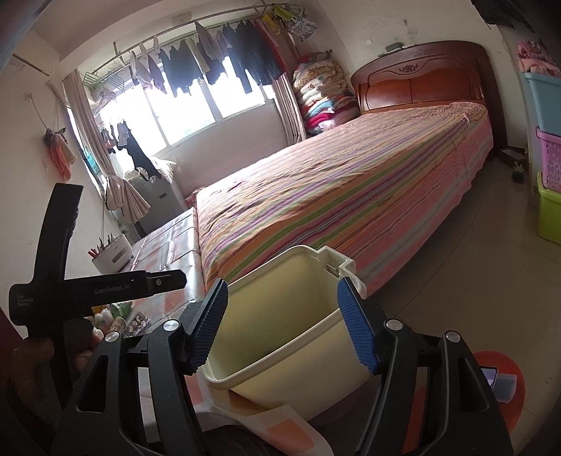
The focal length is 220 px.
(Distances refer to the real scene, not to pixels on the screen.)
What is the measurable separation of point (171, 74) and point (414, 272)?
9.194 feet

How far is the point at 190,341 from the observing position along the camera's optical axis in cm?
6.7

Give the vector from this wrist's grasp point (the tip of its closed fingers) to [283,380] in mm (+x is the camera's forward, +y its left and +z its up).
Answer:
(80, -1, -139)

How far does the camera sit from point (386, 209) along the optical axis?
58.0cm

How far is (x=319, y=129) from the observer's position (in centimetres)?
257.4

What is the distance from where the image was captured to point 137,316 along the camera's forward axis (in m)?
0.360

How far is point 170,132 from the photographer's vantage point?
240.5cm

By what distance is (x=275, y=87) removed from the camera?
256.5 centimetres

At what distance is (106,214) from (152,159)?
2.542 feet

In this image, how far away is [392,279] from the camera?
73.1 centimetres

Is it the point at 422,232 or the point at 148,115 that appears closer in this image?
the point at 422,232

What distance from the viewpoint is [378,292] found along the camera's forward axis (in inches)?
28.01

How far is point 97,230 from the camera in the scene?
46.04 inches

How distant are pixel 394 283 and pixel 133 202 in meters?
2.088

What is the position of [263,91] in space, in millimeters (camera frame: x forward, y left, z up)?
(2696, 265, 2028)

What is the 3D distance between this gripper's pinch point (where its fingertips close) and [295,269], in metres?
0.235

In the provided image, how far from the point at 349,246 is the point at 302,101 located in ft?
8.906

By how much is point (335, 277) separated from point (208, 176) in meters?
2.776

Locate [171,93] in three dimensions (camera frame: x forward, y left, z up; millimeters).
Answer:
(2045, 1387, 1713)

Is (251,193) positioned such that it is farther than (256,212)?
Yes

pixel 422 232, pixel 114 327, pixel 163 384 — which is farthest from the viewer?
pixel 422 232

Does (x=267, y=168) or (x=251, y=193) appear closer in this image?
(x=251, y=193)

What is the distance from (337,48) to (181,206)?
107.74 inches

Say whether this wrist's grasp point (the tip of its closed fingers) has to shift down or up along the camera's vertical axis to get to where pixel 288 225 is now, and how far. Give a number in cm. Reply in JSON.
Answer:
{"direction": "up", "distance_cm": 4.7}

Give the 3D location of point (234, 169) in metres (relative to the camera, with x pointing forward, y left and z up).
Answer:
(2.845, 0.658, 0.832)

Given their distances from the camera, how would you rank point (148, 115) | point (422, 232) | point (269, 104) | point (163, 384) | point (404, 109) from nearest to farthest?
point (163, 384), point (422, 232), point (404, 109), point (148, 115), point (269, 104)

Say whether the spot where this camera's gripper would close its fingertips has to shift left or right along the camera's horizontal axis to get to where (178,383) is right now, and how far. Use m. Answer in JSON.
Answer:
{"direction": "left", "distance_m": 0.031}
